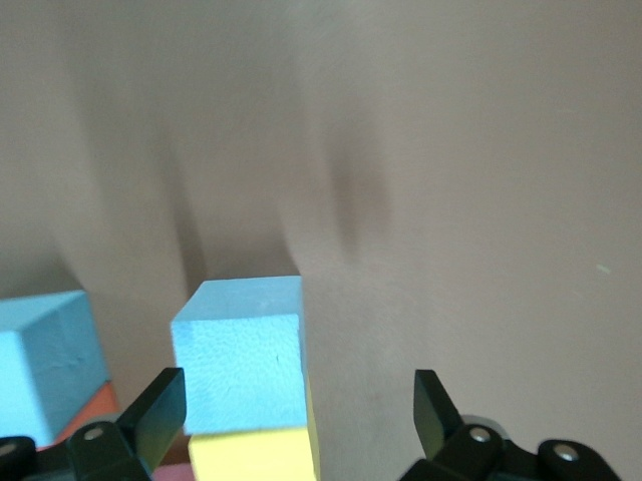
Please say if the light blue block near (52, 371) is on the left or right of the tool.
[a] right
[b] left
[b]
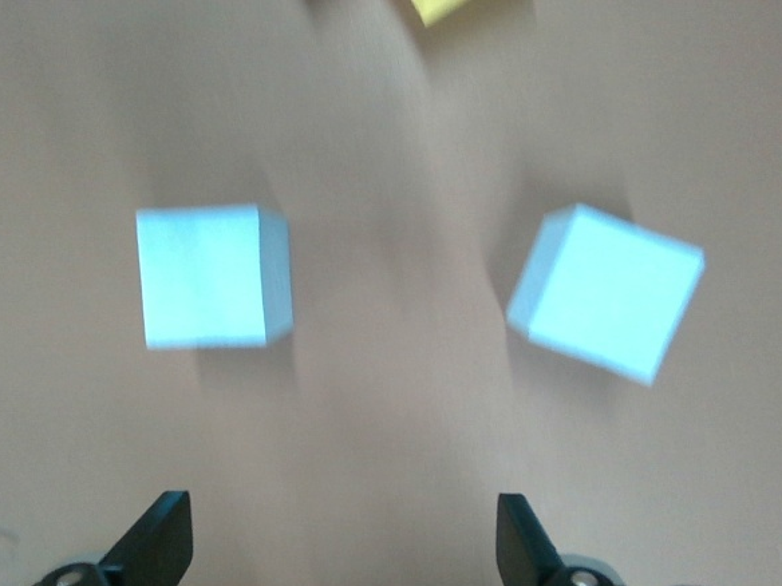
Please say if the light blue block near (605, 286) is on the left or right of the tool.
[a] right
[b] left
[a]
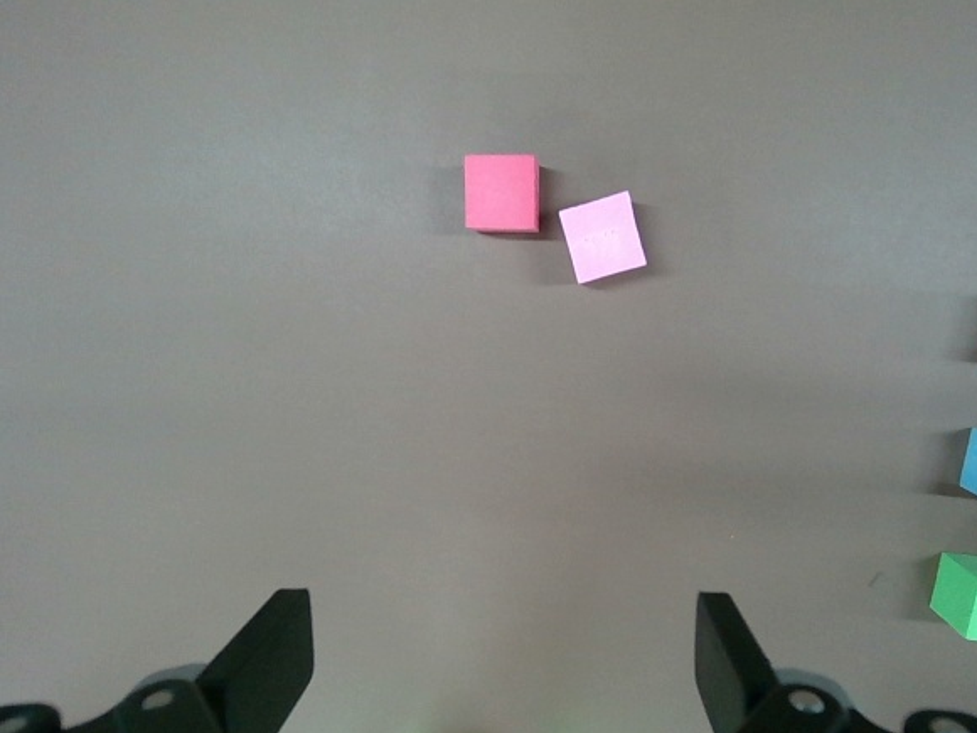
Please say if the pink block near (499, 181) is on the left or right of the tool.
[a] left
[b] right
[a]
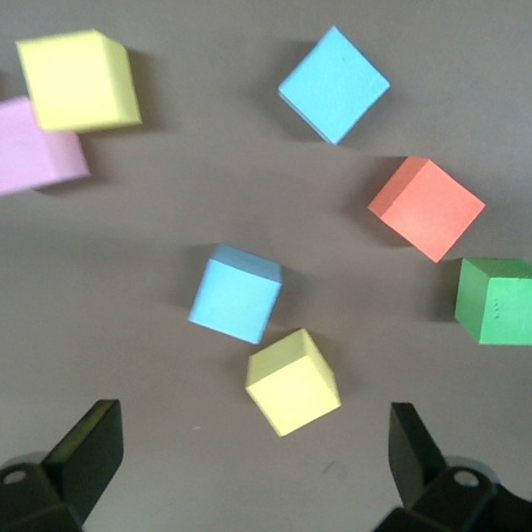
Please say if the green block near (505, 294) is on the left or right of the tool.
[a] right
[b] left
[a]
